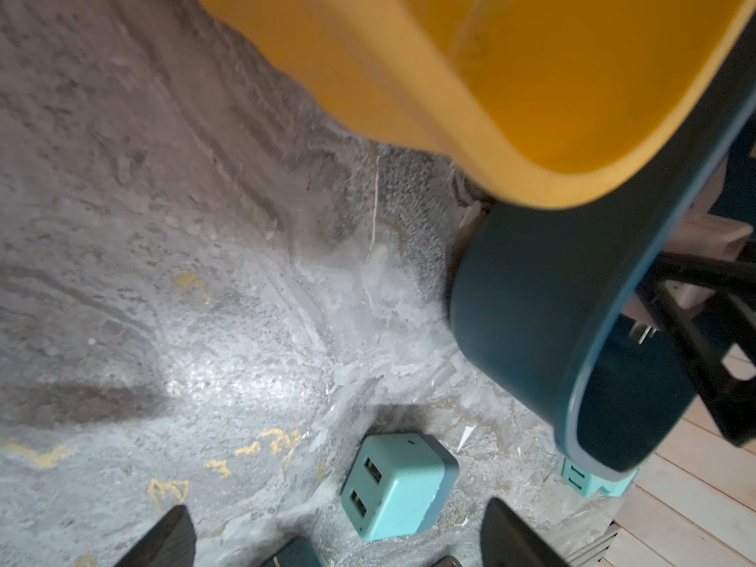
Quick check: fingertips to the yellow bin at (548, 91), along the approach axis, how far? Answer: The approach depth from the fingertips to the yellow bin at (548, 91) is about 1.7 in.
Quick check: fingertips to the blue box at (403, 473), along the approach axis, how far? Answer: The approach depth from the fingertips to the blue box at (403, 473) is about 1.7 in.
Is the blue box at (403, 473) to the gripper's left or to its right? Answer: For alignment with the blue box at (403, 473), the direction of travel is right.
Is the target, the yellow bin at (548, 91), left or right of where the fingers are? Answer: Compared with the jaws, the yellow bin at (548, 91) is off to the right.
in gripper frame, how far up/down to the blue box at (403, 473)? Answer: The gripper's vertical error to the blue box at (403, 473), expressed in its own frame, is 1.4 in down.
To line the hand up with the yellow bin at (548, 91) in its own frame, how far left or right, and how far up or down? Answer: Aligning the claw with the yellow bin at (548, 91) in the gripper's frame takes 2.2 in to the right and 3.8 in up.
